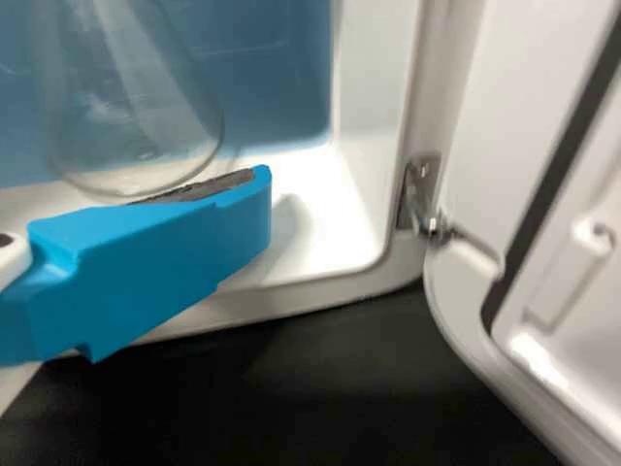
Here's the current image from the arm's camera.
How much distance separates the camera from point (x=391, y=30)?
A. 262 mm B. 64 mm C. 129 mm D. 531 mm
C

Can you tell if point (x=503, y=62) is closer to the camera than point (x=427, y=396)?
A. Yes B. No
A

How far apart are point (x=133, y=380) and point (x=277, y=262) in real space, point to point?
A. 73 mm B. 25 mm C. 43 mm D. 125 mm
A

